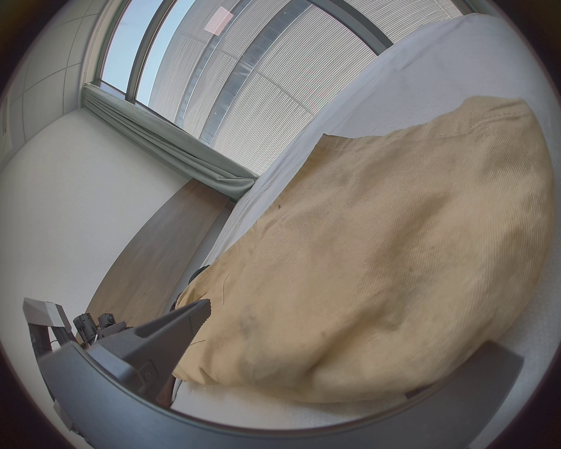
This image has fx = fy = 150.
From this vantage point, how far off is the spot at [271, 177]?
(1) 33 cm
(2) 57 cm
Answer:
2
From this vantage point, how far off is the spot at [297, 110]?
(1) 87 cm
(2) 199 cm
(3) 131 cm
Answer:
1
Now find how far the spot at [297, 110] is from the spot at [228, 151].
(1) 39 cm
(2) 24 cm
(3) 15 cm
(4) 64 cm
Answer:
4
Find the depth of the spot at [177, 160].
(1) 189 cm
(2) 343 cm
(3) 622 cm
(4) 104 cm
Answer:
4
